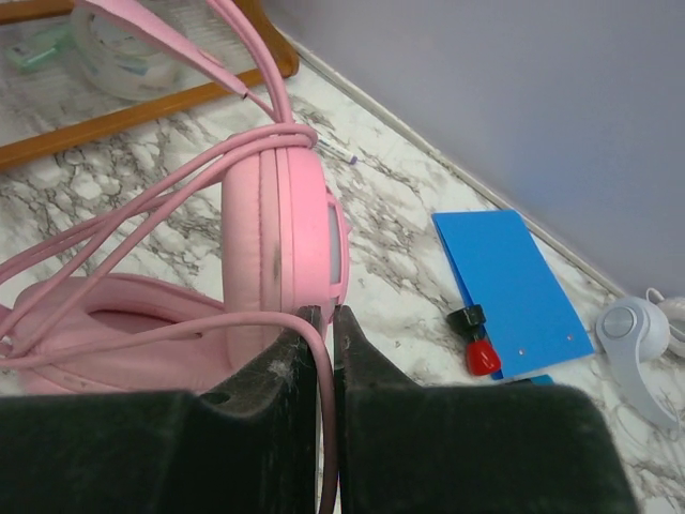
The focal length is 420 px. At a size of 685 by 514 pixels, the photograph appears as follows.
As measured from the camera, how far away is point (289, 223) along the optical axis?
162 mm

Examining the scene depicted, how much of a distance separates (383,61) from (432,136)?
0.13m

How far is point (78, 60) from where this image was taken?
1.465 feet

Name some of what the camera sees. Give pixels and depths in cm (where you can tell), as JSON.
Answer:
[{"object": "upright ear cup", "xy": [284, 236], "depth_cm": 16.1}, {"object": "pink cable", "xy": [162, 334]}]

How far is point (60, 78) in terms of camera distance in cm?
45.0

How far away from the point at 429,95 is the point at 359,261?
0.886 feet

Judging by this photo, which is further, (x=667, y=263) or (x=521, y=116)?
(x=667, y=263)

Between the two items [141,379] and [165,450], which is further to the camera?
[141,379]

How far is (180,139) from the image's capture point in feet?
1.57

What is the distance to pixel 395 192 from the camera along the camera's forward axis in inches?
22.28

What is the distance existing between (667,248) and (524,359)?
28.3 centimetres

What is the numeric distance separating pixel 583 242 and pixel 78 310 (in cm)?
66.1

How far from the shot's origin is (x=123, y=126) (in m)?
0.43

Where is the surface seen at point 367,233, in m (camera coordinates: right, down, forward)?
(0.027, -0.032, 0.518)

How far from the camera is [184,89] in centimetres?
49.7

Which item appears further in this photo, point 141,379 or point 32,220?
point 32,220

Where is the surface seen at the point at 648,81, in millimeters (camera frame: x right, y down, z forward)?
(327, -193, 449)

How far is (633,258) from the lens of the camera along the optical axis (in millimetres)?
616
